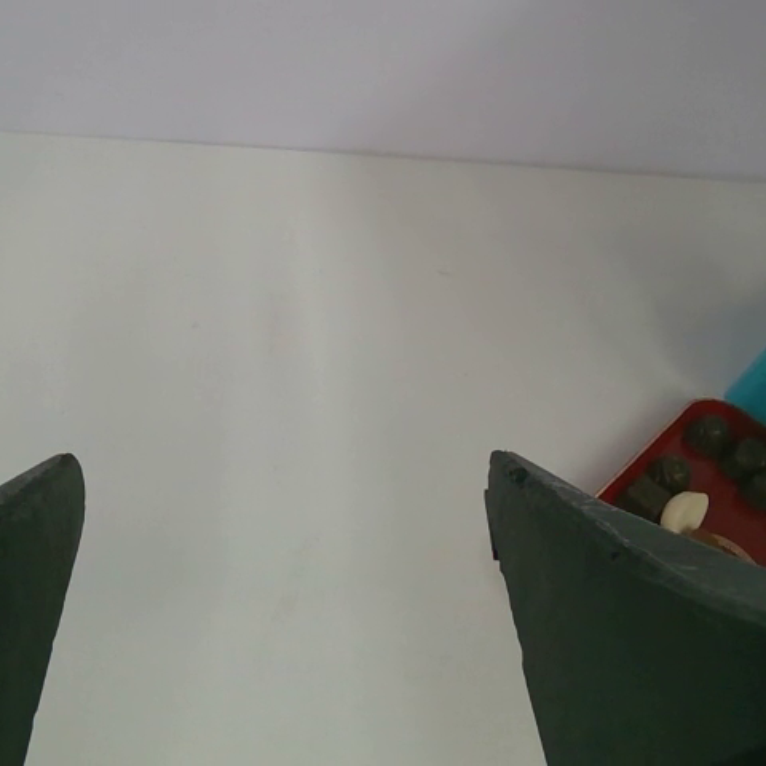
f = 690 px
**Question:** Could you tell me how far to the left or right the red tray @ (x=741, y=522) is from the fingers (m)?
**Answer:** Right by 0.299 m

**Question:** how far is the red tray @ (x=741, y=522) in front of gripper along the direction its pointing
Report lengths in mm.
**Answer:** ~134 mm

